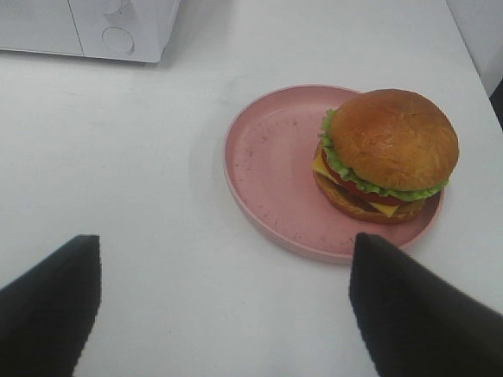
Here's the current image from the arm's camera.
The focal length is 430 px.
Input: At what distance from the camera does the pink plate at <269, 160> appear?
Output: 428 millimeters.
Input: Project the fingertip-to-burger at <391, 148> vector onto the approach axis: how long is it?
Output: 207 millimeters.
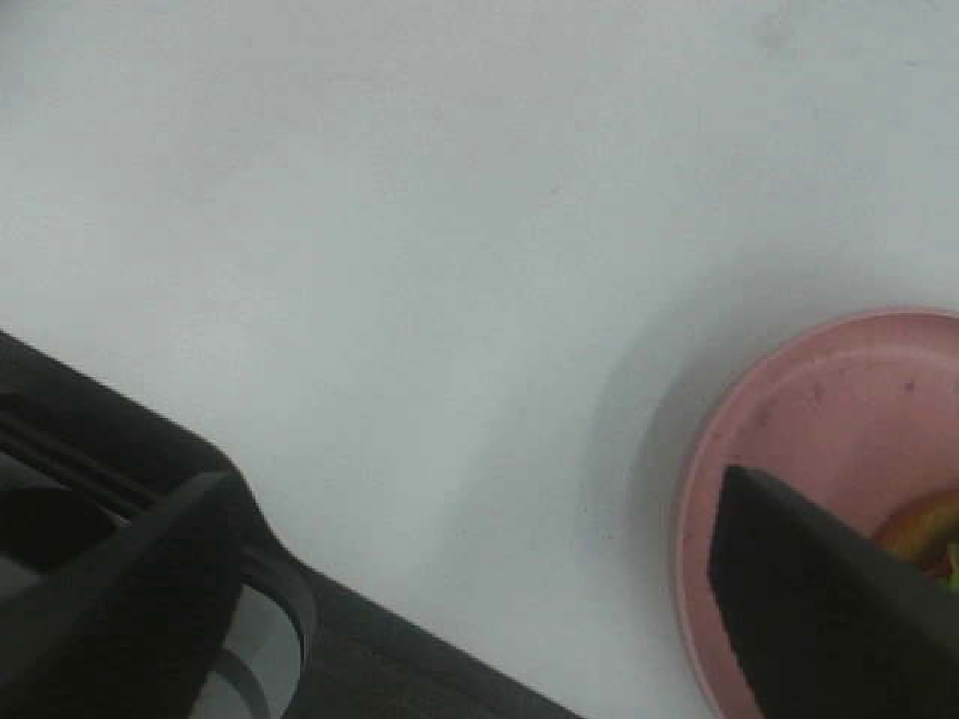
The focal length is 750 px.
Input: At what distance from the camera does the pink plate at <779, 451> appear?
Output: 308 millimeters.
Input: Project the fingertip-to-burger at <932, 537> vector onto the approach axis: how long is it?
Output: 148 millimeters.
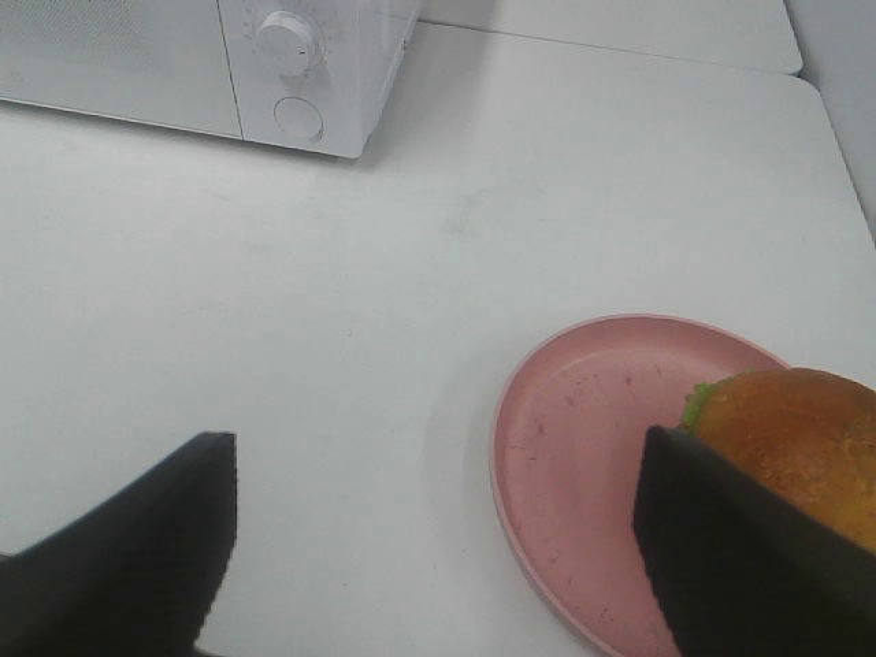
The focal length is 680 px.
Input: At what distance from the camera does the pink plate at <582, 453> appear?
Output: 386 millimeters.
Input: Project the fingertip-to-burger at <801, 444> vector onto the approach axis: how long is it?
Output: 137 millimeters.
